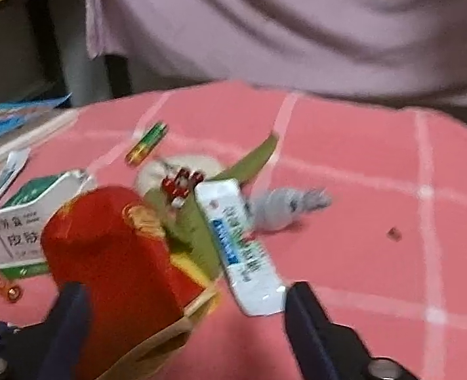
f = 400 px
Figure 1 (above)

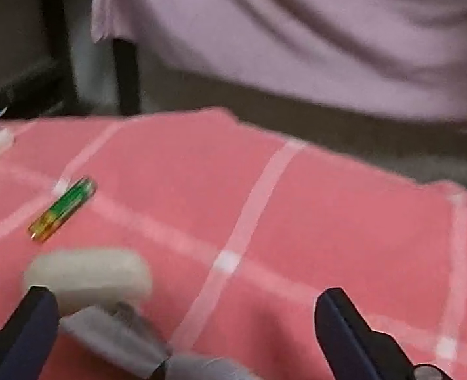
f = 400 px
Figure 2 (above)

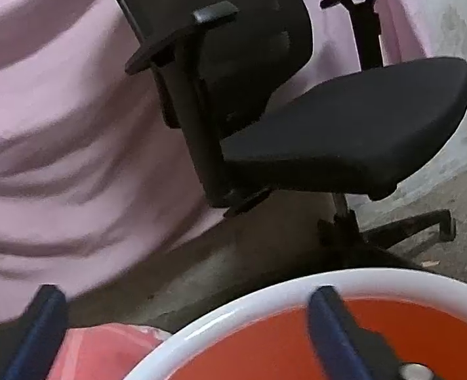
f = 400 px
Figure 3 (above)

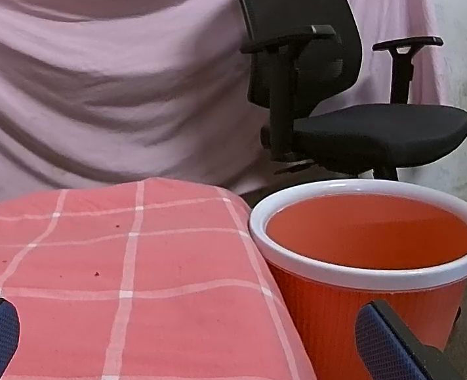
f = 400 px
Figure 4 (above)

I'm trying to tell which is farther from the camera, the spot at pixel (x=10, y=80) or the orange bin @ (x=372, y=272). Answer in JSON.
{"result": "spot at pixel (x=10, y=80)"}
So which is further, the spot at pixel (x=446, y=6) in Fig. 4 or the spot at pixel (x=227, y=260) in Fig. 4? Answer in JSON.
{"result": "spot at pixel (x=446, y=6) in Fig. 4"}
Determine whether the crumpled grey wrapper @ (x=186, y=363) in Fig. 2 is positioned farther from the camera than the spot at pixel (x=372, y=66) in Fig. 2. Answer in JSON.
{"result": false}
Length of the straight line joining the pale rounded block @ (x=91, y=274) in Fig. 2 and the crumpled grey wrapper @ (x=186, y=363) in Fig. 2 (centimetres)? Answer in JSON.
{"result_cm": 6}
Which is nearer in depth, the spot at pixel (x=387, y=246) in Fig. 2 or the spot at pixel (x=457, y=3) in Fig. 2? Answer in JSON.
{"result": "spot at pixel (x=387, y=246) in Fig. 2"}
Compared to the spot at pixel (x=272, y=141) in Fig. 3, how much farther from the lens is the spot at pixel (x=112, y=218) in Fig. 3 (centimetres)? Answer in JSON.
{"result_cm": 38}
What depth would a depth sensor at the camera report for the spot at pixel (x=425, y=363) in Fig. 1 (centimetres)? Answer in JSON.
{"result_cm": 14}
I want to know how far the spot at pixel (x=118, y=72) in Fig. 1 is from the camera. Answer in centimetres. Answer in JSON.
{"result_cm": 121}
